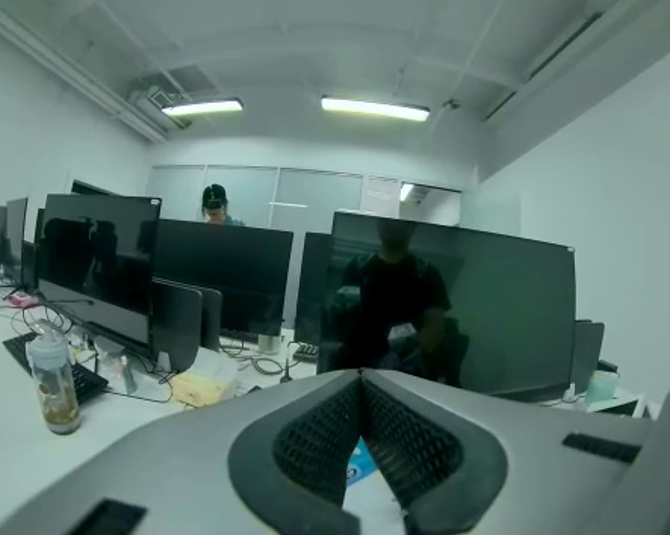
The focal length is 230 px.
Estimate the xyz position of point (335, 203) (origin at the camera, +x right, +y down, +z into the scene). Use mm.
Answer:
(-8, -910, 3177)

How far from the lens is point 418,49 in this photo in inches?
74.95

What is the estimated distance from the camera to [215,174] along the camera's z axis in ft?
10.946

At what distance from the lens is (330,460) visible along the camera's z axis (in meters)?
0.081

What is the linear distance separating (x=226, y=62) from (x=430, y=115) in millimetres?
3058

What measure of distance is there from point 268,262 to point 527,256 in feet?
2.586

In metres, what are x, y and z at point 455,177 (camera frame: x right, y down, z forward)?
(1.775, -1.342, 2.973)

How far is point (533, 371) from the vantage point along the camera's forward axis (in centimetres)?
38.7

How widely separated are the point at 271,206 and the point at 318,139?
1.207 m

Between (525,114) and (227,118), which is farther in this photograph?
(227,118)

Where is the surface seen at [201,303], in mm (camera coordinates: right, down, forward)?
(-359, 96, 582)

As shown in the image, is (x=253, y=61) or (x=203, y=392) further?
(x=253, y=61)

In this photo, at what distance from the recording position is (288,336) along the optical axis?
3.539 feet

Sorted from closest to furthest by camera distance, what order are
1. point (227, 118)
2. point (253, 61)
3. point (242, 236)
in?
point (242, 236) → point (253, 61) → point (227, 118)

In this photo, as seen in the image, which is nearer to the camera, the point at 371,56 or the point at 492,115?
the point at 371,56

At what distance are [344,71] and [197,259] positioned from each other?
316.6 cm

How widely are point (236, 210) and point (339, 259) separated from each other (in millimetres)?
3356

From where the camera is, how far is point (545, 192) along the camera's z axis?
1.642 m

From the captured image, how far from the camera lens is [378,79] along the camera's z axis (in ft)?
8.394

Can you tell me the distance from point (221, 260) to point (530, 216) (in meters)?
2.681

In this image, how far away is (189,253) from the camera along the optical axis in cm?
84.7

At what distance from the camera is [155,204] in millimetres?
457

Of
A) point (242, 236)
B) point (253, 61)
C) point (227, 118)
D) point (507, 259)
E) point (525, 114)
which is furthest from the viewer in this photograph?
point (227, 118)
